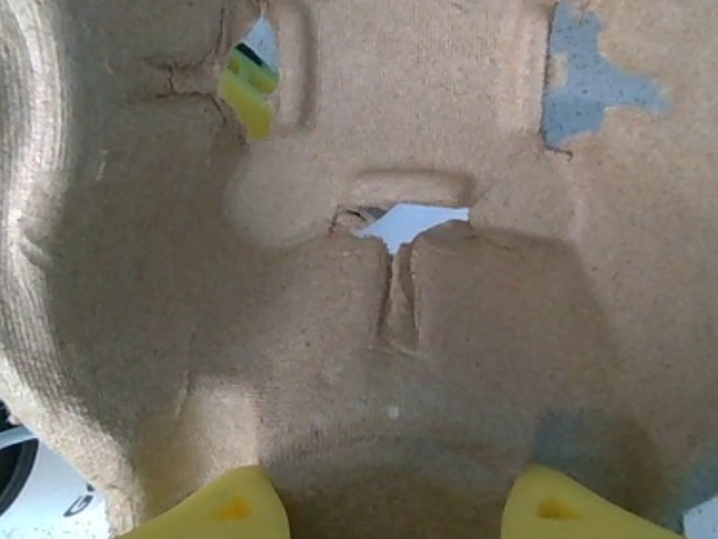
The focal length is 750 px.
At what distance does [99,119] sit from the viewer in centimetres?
7.7

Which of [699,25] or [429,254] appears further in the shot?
[429,254]

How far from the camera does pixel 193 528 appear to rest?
0.255 ft

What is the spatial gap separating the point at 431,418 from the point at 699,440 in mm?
31

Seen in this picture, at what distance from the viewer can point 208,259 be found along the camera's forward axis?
0.10 m

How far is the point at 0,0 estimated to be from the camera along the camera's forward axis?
0.224 ft

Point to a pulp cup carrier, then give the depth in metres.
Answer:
(404,96), 0.092 metres

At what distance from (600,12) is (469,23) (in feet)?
0.05

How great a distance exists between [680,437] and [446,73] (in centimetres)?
5.1

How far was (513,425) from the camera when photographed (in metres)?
0.09

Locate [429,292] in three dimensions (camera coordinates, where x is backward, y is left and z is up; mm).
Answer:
(-94, -9, -3)

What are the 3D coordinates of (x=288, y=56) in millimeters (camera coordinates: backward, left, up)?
(-90, 8, 26)

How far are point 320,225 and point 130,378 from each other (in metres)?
0.03

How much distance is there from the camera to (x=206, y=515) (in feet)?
0.27

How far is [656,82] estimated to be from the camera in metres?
0.08

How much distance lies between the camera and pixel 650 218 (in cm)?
8.6

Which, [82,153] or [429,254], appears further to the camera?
[429,254]
